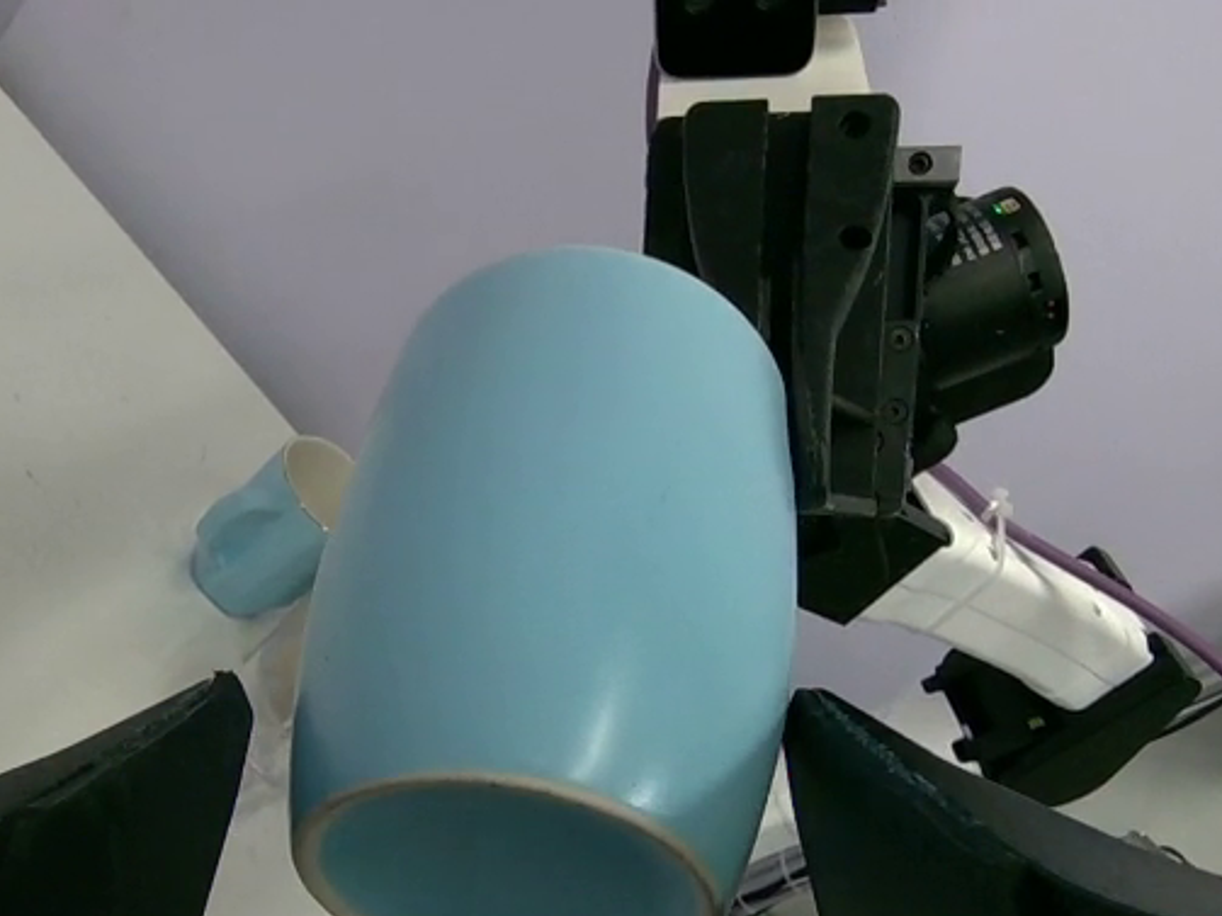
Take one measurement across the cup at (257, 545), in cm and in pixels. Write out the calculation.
Actual size ≈ 12.5 cm
Edges: (231, 615), (299, 438)
Size in the image = √((299 − 231)² + (615 − 438)²) = 190 px
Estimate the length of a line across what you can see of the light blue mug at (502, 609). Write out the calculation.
Actual size ≈ 6.8 cm
Edges: (318, 584), (790, 648)
Size in the image = √((790 − 318)² + (648 − 584)²) = 476 px
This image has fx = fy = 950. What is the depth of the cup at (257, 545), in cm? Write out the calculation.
Distance from the camera = focal length × actual size / size in the image = 950 × 12.5 / 190 = 62.5 cm
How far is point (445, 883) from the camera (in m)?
0.13
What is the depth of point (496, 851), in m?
0.13
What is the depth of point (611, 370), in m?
0.14
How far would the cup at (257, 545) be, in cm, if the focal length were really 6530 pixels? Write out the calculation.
Distance from the camera = focal length × actual size / size in the image = 6530 × 12.5 / 190 = 429.6 cm
